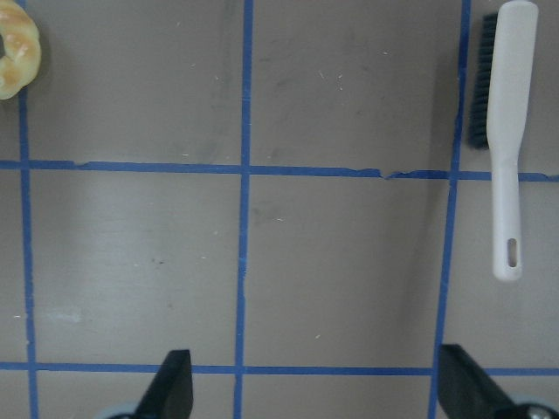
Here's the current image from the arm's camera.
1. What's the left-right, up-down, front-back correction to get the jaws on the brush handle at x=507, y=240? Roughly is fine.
right by 0.21 meters, then up by 0.00 meters, then forward by 0.24 meters
